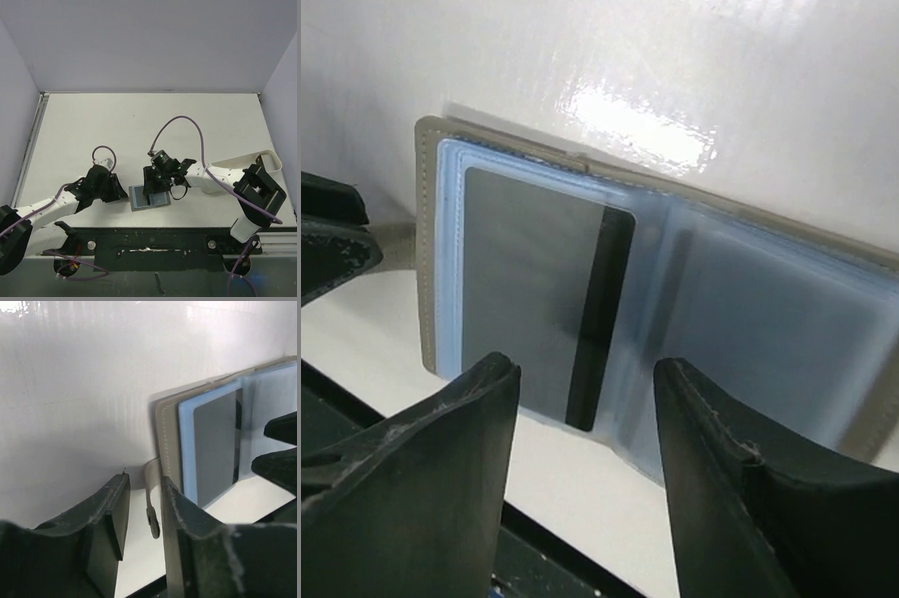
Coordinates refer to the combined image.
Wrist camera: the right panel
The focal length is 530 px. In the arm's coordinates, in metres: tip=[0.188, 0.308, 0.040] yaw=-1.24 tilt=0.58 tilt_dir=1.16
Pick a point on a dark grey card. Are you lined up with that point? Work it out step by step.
Dark grey card: pixel (528, 289)
Going straight down, the gripper lands at: (608, 336)
Gap right in the image ~ -0.027 m
Gap up in the image ~ 0.010 m
Image right, in the arm's axes = (cos(yaw), sin(yaw)) = (cos(-1.24), sin(-1.24)) = (0.325, -0.946)
Image up, in the arm's axes = (-sin(yaw), cos(yaw)) = (0.946, 0.325)
Move = gap right * image right + gap up * image up = -0.027 * (0.325, -0.946) + 0.010 * (0.946, 0.325) = (0.001, 0.029) m
Goal = tip + move = (0.188, 0.308) + (0.001, 0.029) = (0.189, 0.337) m
Distance to move = sqrt(0.001**2 + 0.029**2) = 0.029 m
Lined up (within 0.02 m)? 0.029 >= 0.02, so no
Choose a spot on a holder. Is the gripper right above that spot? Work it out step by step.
Holder: pixel (798, 315)
Going straight down, the gripper lands at: (608, 336)
Gap right in the image ~ 0.053 m
Gap up in the image ~ 0.021 m
Image right, in the arm's axes = (cos(yaw), sin(yaw)) = (cos(-1.24), sin(-1.24)) = (0.325, -0.946)
Image up, in the arm's axes = (-sin(yaw), cos(yaw)) = (0.946, 0.325)
Move = gap right * image right + gap up * image up = 0.053 * (0.325, -0.946) + 0.021 * (0.946, 0.325) = (0.037, -0.043) m
Goal = tip + move = (0.188, 0.308) + (0.037, -0.043) = (0.225, 0.265) m
Distance to move = sqrt(0.037**2 + (-0.043)**2) = 0.057 m
Lined up (within 0.02 m)? 0.057 >= 0.02, so no
